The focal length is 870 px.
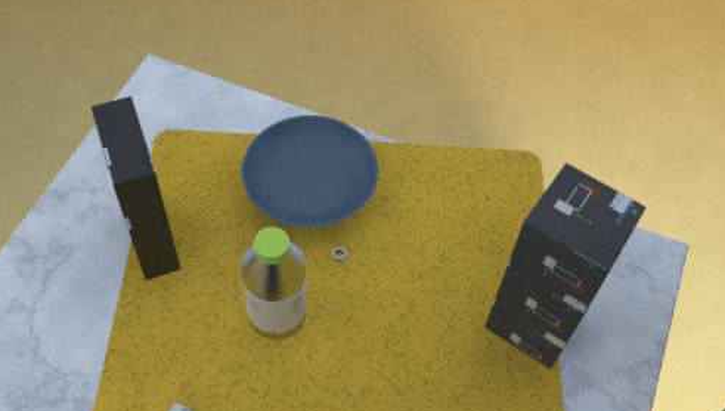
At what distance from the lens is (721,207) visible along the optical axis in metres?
1.681

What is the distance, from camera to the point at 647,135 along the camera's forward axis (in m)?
1.769

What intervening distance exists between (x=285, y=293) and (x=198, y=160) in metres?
0.250

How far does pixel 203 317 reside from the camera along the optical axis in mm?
850

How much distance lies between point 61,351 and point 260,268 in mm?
226

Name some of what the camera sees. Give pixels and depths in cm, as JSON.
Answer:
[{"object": "bowl", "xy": [309, 170], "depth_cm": 94.3}, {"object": "box", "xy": [560, 262], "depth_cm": 70.0}]

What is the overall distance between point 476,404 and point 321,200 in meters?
0.263

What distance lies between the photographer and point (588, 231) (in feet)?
2.257

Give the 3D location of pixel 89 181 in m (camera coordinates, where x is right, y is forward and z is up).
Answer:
(-0.292, 0.929, 0.026)

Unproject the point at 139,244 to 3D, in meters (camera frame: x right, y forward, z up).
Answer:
(-0.207, 0.811, -0.036)

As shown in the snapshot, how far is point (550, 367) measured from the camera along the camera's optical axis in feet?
2.733

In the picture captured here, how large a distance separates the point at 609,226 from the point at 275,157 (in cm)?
39.2

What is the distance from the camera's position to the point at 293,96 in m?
1.783

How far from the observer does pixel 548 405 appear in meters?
0.817

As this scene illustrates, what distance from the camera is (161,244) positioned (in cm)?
82.5
